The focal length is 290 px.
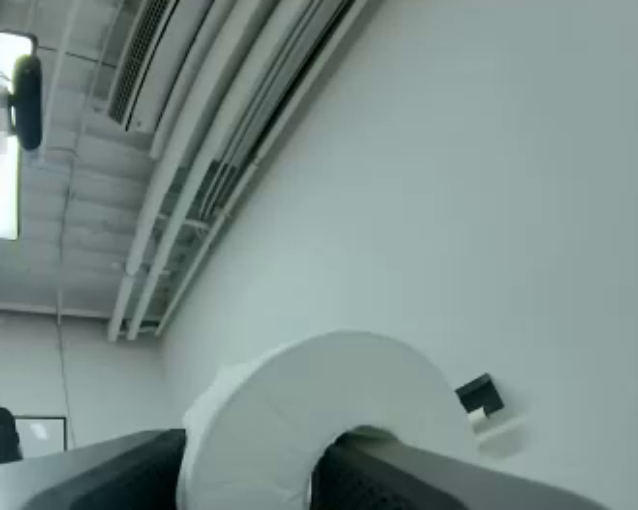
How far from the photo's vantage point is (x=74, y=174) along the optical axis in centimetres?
162.5

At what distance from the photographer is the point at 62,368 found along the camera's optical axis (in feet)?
6.609

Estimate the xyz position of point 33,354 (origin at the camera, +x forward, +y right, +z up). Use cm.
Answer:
(191.4, -277.4, -95.1)

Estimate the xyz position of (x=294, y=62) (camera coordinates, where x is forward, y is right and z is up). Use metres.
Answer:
(1.418, -0.087, 1.010)

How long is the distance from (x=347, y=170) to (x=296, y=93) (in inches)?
21.21

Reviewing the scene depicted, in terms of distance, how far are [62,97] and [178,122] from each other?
0.895 m

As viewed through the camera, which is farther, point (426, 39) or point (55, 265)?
point (55, 265)

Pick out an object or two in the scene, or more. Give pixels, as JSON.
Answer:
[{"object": "new roll", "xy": [267, 468]}]

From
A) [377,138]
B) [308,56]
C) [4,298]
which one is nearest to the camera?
[377,138]

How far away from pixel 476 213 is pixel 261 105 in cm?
127.3

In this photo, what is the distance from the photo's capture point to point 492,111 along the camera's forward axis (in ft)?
2.672

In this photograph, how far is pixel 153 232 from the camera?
2097 mm

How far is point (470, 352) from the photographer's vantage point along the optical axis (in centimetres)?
78.4

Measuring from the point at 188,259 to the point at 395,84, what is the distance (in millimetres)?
2132

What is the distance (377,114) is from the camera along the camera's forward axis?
113.8cm

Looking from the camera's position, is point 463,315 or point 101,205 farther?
point 101,205

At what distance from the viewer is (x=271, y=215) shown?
1.613 meters

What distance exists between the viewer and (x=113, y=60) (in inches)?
52.03
